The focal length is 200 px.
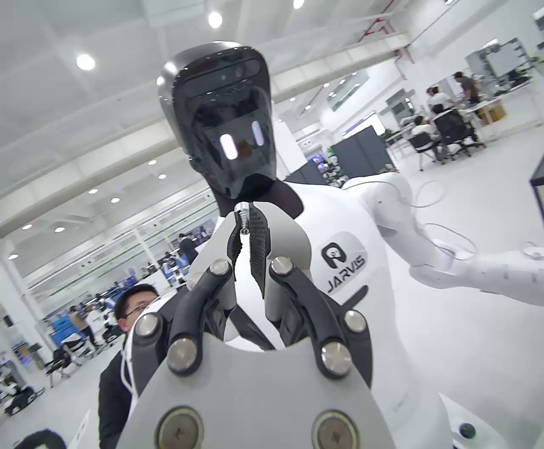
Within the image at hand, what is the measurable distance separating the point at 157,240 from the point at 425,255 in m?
6.625

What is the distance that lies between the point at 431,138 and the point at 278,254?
423.0cm

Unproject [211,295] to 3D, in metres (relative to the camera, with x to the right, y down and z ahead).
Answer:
(-0.019, 0.029, 0.078)

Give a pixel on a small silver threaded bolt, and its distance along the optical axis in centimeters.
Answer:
[244,223], 12.7 centimeters

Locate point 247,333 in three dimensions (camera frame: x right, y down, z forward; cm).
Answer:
(-1.7, 15.6, 27.7)

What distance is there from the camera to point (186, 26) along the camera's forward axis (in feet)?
9.933

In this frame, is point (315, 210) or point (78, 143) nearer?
point (315, 210)

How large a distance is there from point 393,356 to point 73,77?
454.7 centimetres

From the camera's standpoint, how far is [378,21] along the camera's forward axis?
15.806 ft

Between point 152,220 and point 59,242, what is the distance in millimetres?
2441

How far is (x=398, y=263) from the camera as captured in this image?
2166 mm

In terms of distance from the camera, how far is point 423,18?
4.151 metres

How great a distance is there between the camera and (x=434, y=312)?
1390 millimetres

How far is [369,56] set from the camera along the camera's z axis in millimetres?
5269

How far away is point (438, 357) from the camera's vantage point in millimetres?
1092

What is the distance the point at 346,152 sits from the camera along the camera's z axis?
3711mm

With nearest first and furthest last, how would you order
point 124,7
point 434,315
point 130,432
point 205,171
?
point 130,432, point 205,171, point 434,315, point 124,7

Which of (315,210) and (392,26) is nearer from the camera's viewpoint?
(315,210)
